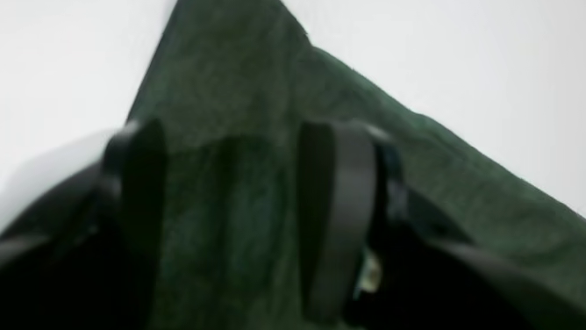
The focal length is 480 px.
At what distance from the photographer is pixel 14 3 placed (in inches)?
4.46

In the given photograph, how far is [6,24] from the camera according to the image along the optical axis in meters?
0.111

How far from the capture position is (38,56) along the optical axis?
114mm

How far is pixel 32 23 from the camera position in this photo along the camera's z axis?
0.376ft

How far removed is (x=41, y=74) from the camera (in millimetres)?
114

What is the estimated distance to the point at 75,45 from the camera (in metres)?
0.119

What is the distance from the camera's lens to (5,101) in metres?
0.108

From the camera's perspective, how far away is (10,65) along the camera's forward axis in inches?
4.34
